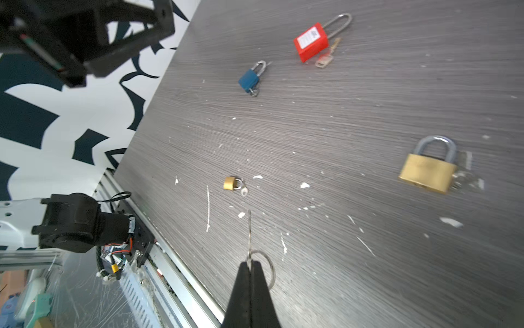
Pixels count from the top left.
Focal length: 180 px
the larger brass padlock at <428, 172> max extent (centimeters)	5.4
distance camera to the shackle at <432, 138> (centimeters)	18.6
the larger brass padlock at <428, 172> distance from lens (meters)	0.176
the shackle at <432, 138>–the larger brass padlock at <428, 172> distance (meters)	0.036
